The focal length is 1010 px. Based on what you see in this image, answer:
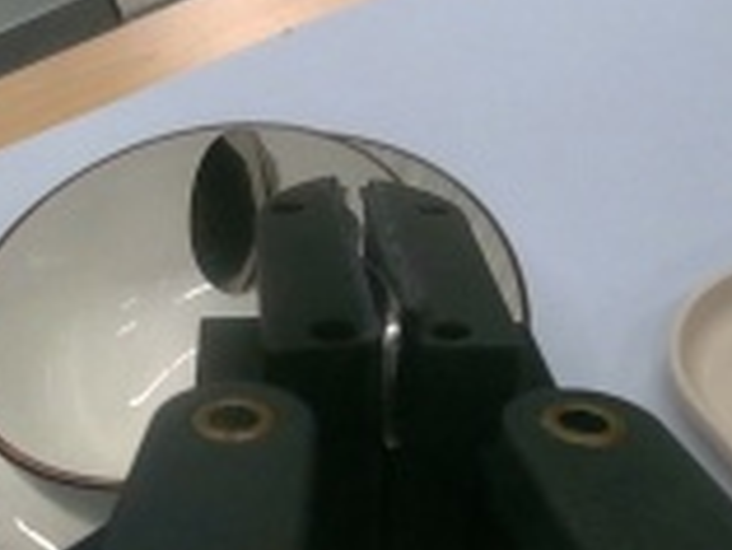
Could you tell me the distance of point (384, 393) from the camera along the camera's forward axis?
0.295 ft

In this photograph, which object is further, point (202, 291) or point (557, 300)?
point (557, 300)

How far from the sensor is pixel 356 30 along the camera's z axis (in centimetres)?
43.2

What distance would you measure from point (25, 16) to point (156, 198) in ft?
5.31

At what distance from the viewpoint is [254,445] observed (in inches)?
2.93

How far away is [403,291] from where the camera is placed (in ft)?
0.32

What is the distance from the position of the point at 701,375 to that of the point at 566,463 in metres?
0.21

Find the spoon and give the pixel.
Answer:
(235,202)

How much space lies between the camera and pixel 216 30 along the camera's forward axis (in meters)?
0.49

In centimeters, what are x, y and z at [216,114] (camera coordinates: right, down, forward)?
(-6.1, -6.5, 40.4)

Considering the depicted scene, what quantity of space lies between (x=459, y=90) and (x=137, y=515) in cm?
33.8

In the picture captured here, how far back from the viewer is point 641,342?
0.957ft

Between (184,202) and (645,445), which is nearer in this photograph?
(645,445)

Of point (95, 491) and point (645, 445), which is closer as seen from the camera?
point (645, 445)

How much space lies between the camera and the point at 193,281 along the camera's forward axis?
0.905ft

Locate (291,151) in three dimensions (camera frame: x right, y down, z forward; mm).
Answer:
(-20, -33, 267)

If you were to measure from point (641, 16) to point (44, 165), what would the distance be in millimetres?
243

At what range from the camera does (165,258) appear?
0.899 feet
